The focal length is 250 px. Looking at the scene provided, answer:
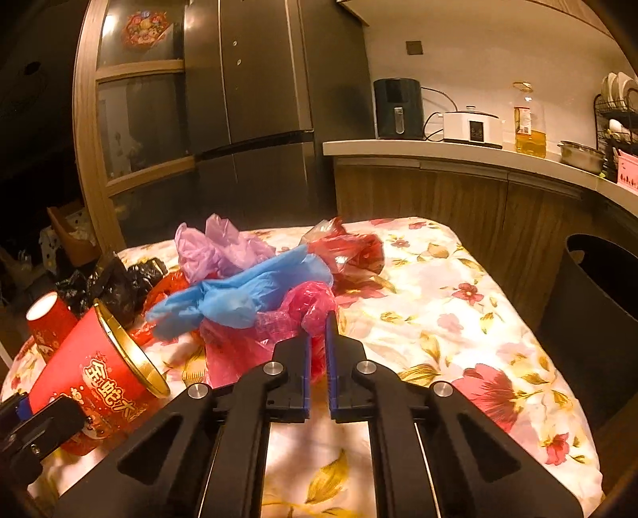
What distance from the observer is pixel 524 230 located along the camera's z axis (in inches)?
22.83

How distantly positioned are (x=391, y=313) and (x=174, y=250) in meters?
0.42

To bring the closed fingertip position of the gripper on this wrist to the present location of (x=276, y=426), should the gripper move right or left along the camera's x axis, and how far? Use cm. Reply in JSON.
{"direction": "left", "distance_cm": 2.9}

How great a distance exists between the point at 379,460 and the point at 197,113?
133.7 cm

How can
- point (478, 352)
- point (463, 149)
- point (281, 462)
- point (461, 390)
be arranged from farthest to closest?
point (463, 149) → point (478, 352) → point (461, 390) → point (281, 462)

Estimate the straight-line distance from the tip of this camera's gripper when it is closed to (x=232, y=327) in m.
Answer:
0.05

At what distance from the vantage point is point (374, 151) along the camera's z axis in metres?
0.75

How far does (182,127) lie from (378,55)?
1.17 metres

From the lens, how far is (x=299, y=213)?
89.1 centimetres

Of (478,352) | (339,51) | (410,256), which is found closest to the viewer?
(478,352)

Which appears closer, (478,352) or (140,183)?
(478,352)

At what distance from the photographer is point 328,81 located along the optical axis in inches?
30.71

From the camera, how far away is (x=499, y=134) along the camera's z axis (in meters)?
0.70

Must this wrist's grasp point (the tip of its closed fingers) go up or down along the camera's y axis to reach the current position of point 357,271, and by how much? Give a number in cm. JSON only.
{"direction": "up", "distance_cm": 2.4}

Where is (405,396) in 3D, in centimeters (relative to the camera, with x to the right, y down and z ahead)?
(2.6, 4.1, 6.2)

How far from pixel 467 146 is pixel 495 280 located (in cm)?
46.9

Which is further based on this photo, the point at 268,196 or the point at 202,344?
the point at 268,196

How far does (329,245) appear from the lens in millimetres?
256

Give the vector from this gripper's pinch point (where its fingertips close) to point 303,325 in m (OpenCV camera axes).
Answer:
(-0.008, -0.005, -0.013)

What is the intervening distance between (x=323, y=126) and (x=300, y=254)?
806 millimetres

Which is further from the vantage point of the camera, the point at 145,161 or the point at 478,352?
the point at 145,161

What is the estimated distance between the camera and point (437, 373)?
16.5cm

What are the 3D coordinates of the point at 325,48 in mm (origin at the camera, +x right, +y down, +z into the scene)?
(31, -844, 710)

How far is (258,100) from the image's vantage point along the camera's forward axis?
29.31 inches

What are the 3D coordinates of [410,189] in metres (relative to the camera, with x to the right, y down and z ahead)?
(0.311, -0.239, 0.756)

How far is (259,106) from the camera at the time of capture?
2.476ft

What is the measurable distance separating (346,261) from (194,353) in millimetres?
176
